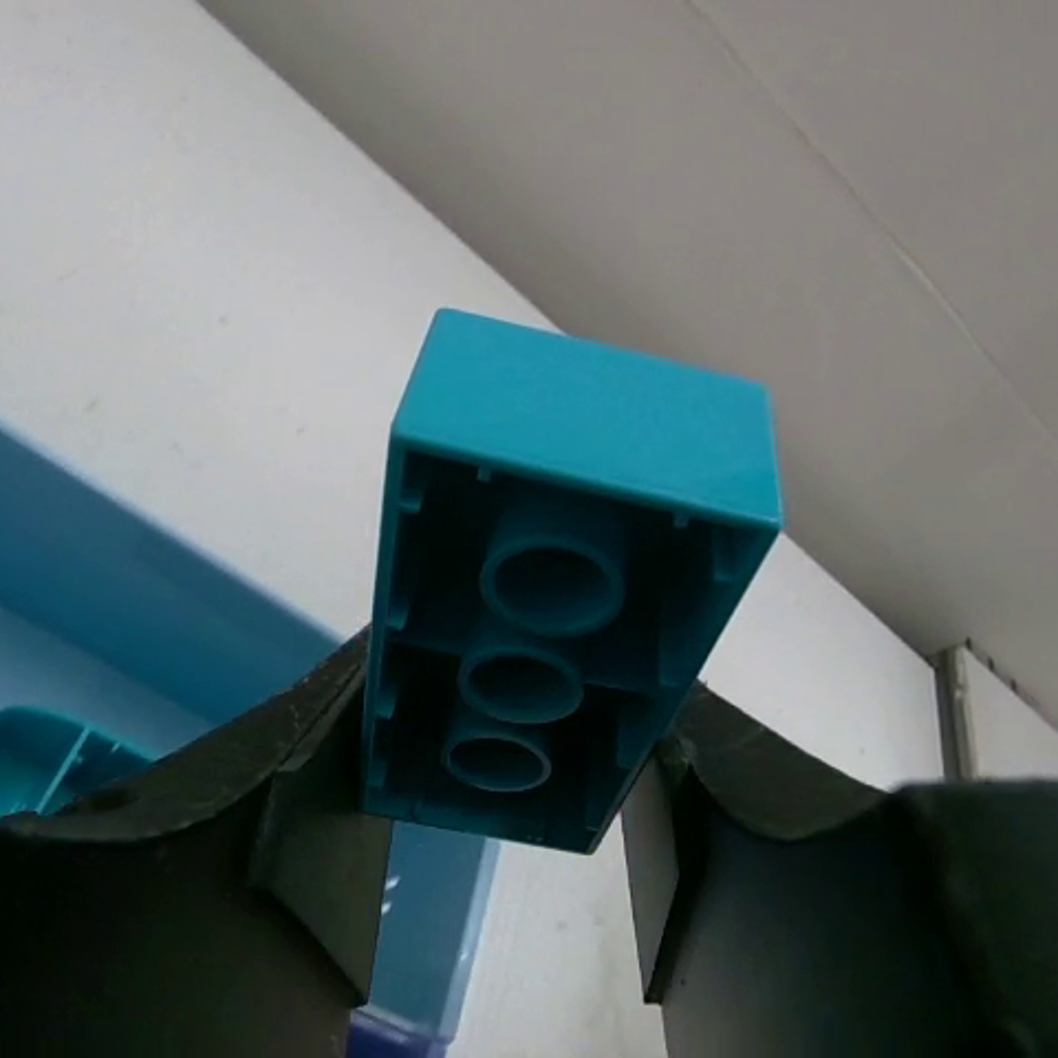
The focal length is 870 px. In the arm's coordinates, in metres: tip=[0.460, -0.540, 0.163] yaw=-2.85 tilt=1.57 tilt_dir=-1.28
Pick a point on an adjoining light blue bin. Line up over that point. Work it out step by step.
Adjoining light blue bin: at (29, 644)
Going straight down, the gripper lands at: (210, 849)
Offset right in the picture ≈ -0.060 m
Offset up in the picture ≈ 0.039 m
Picture right, in the arm's axes = (cos(yaw), sin(yaw)) = (cos(-2.85), sin(-2.85)) = (-0.958, -0.287)
Picture up, in the arm's axes = (-sin(yaw), cos(yaw)) = (0.287, -0.958)
Move = offset right × picture right + offset up × picture up = -0.060 × (-0.958, -0.287) + 0.039 × (0.287, -0.958) = (0.069, -0.020) m
Target = tip + move = (0.460, -0.540) + (0.069, -0.020) = (0.529, -0.560) m
Distance to move = √(0.069² + (-0.020)²) = 0.072 m
Lined up to begin with (within 0.02 m)? 0.072 ≥ 0.02, so no
